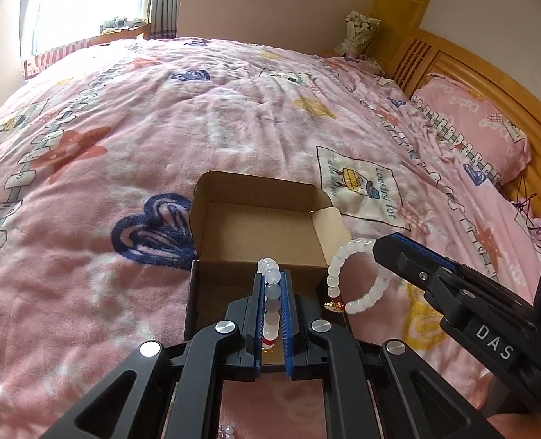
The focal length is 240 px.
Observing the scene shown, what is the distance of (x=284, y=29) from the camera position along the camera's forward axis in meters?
1.391

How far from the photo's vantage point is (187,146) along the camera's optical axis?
0.370 metres

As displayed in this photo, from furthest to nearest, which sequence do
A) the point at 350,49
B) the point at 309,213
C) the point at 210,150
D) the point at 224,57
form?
1. the point at 350,49
2. the point at 224,57
3. the point at 210,150
4. the point at 309,213

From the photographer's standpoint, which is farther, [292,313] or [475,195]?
[475,195]

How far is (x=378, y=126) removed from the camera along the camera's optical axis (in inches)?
25.53

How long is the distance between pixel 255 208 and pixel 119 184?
0.643 feet

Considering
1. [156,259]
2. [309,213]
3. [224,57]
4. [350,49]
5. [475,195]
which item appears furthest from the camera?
[350,49]

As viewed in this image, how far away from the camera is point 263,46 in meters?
1.042

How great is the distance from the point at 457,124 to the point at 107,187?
4.060ft

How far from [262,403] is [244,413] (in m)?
0.019

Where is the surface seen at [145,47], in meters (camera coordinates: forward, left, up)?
(0.763, 0.556, 0.776)

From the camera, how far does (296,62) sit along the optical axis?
90.6 cm

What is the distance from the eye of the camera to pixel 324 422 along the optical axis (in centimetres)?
16.7

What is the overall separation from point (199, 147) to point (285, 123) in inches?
8.38

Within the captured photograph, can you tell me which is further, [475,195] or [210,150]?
[475,195]

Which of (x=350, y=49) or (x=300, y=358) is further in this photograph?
(x=350, y=49)

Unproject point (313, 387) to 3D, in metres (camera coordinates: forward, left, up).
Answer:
(0.191, -0.042, -0.165)

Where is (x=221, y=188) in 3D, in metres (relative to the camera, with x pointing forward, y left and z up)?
(0.303, 0.062, 0.040)

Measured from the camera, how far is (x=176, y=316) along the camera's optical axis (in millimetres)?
214

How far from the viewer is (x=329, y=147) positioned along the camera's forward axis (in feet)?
1.562

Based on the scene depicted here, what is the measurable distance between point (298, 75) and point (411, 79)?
34.53 inches

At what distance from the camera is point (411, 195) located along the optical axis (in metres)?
0.445

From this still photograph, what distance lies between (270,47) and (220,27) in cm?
70.7
